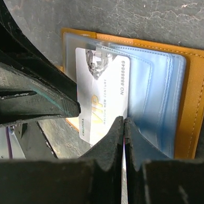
depth from camera for pixel column 62, row 146
Roughly is fine. 28cm
The pale blue pockets @ column 156, row 92 — depth? Roughly is fine. 12cm
How far back from the lens is pixel column 139, row 40? Roughly is fine. 13cm
Which of pixel column 26, row 150 and pixel column 163, row 114 is the camera farther from? Pixel column 26, row 150
